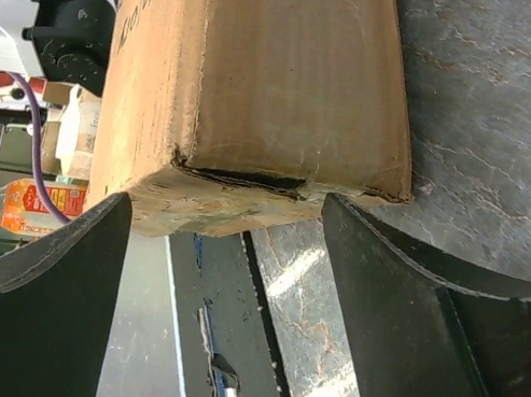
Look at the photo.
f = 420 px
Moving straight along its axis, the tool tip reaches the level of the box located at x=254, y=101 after 2 cm.
